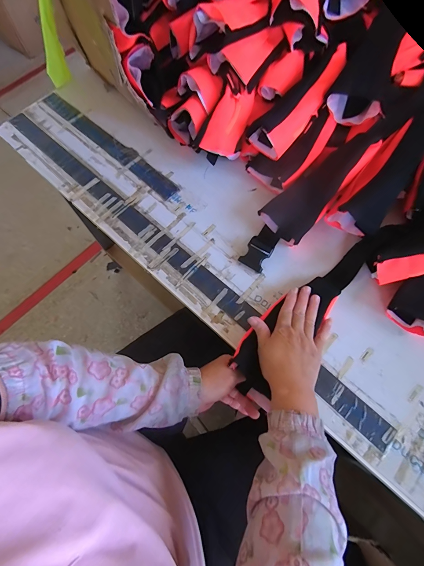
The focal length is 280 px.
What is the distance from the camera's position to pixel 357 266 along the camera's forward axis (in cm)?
47.6

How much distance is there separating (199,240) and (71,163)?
0.352m

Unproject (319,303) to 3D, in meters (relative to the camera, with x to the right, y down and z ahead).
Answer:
(0.172, 0.033, 0.449)

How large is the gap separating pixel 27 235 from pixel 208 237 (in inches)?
48.32

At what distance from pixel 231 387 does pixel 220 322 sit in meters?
0.110

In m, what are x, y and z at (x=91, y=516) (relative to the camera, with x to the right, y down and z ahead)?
(-0.093, 0.181, 0.217)

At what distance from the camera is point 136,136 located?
62.8 centimetres

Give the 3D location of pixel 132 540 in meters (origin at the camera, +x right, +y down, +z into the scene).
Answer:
(-0.065, 0.212, 0.232)

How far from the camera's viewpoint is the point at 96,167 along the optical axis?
0.605 metres

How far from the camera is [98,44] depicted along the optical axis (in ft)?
1.670

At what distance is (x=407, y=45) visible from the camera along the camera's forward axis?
49.9cm

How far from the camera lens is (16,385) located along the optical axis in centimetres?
28.9

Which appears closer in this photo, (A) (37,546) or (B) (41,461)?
(A) (37,546)

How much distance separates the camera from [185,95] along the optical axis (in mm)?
534

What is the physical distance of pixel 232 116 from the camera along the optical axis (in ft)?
1.638

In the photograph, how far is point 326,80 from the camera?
0.495 metres

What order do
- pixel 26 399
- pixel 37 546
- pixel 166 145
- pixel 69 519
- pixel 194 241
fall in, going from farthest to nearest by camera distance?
1. pixel 166 145
2. pixel 194 241
3. pixel 26 399
4. pixel 69 519
5. pixel 37 546

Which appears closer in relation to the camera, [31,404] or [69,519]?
[69,519]

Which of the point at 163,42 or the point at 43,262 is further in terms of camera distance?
the point at 43,262

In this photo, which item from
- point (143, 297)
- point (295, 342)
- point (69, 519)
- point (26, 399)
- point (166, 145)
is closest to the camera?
point (69, 519)

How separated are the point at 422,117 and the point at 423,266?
263 millimetres

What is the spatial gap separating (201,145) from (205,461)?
0.568 m

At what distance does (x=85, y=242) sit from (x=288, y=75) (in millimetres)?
1161
